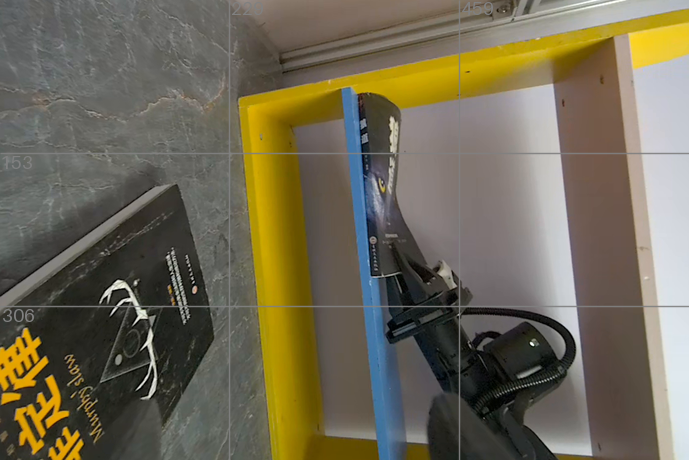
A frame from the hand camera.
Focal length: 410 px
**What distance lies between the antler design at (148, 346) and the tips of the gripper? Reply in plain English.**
Distance from the fingertips to the antler design at (148, 346): 0.232 m.

